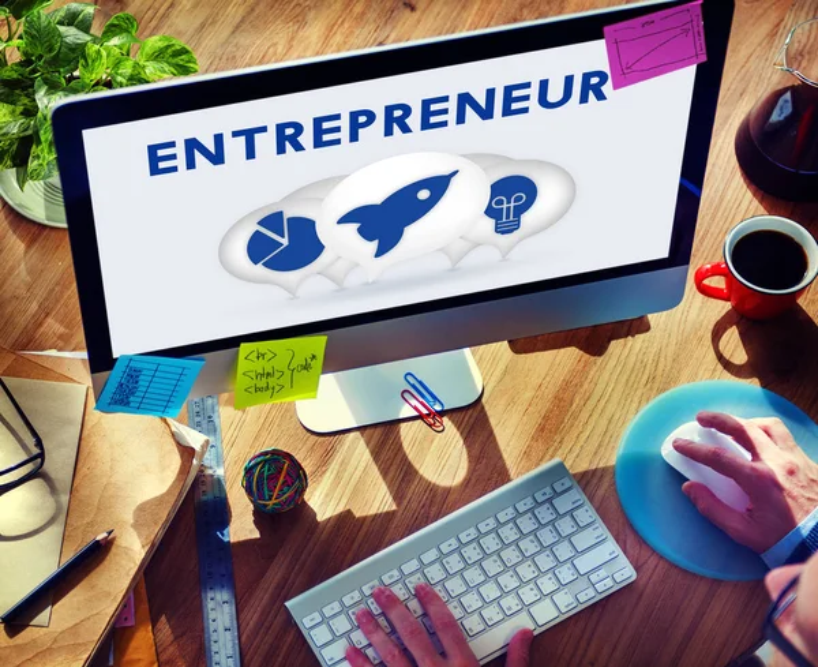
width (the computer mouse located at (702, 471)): 0.05 metres
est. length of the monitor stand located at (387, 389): 0.17 metres
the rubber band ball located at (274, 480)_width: 0.06 metres
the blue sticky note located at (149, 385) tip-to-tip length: 0.08 metres
